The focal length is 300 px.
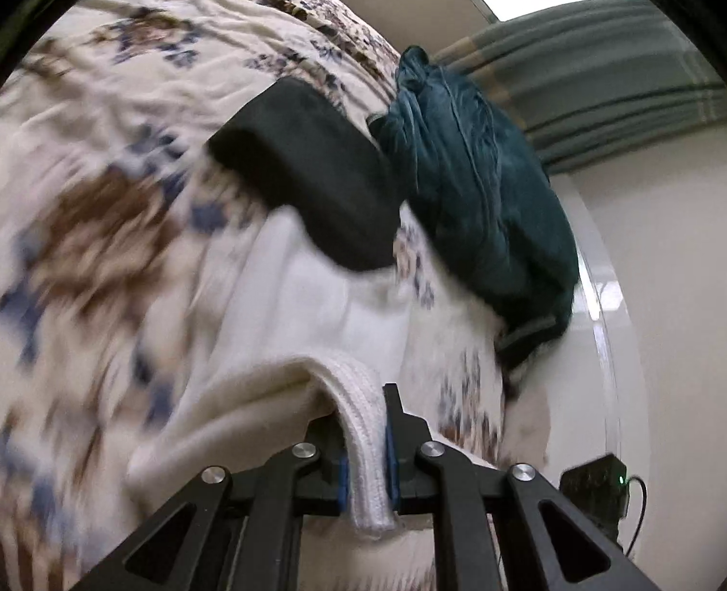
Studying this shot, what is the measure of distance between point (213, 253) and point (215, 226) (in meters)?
0.029

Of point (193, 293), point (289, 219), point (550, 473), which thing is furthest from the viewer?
point (550, 473)

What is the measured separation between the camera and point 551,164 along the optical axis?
124.7 centimetres

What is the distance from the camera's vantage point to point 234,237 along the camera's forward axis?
28.1 centimetres

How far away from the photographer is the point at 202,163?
0.861ft

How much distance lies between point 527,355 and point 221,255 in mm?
817

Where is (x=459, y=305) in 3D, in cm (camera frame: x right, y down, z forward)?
(20.8, 2.0, 61.5)

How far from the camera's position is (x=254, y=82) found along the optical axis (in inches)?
13.31

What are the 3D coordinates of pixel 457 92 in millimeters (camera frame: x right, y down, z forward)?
(277, -611, 697)

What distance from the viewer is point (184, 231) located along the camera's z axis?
0.241 meters

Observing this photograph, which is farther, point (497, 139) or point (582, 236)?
point (582, 236)

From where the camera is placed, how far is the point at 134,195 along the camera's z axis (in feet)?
0.665

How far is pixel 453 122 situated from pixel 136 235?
0.689 meters

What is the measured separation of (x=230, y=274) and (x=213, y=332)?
0.061m

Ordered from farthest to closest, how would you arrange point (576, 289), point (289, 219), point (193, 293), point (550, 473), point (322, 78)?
point (576, 289)
point (550, 473)
point (322, 78)
point (289, 219)
point (193, 293)

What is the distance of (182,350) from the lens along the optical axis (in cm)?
21.6

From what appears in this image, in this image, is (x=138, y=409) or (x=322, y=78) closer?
(x=138, y=409)

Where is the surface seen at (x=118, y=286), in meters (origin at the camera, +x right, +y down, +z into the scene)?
(-0.202, -0.012, 0.181)

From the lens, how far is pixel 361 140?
16.71 inches

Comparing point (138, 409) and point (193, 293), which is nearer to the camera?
point (138, 409)

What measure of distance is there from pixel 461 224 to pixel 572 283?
476 mm

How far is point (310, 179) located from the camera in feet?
1.026

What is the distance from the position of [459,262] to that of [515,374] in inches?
15.40
